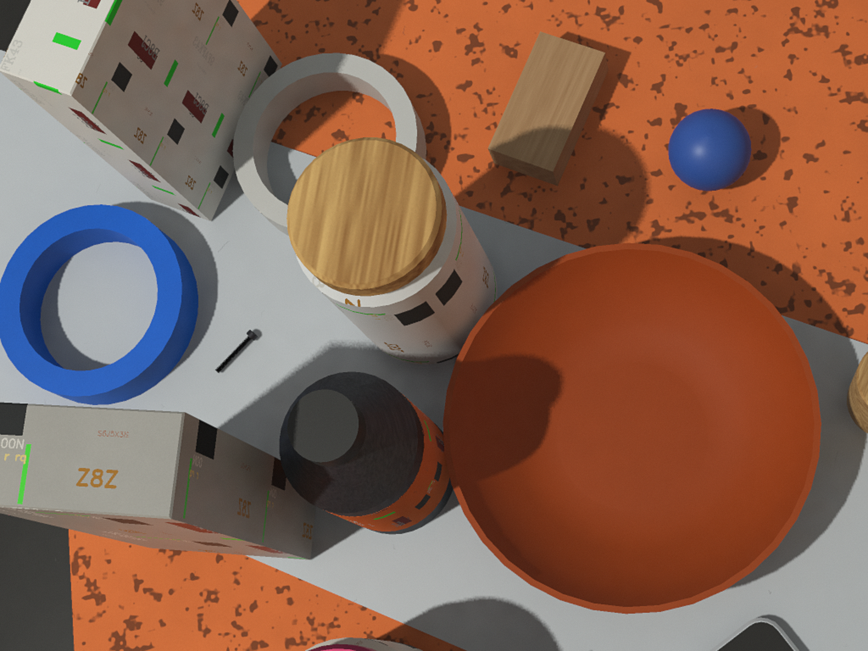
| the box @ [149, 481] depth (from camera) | 20.8in |
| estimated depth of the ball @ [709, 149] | 26.5in |
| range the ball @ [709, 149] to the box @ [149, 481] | 12.3in |
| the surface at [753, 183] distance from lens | 27.8in |
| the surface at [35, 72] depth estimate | 23.6in |
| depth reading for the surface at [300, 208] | 23.4in |
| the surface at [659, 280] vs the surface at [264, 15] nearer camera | the surface at [659, 280] |
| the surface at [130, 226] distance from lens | 29.1in |
